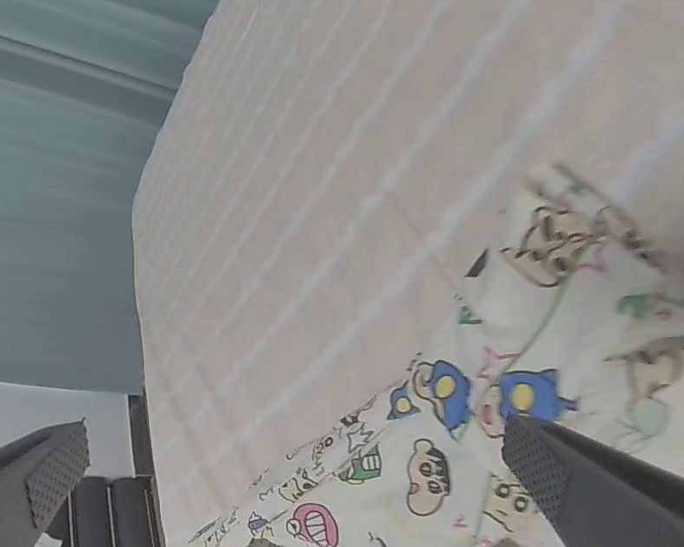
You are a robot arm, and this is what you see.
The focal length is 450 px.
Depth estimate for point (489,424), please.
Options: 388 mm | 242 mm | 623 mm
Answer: 242 mm
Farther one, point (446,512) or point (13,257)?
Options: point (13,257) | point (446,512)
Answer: point (13,257)
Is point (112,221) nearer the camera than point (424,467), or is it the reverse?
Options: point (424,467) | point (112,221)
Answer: point (424,467)
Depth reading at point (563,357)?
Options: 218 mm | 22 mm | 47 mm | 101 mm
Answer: 218 mm
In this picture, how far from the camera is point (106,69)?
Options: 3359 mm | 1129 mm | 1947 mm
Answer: 1129 mm
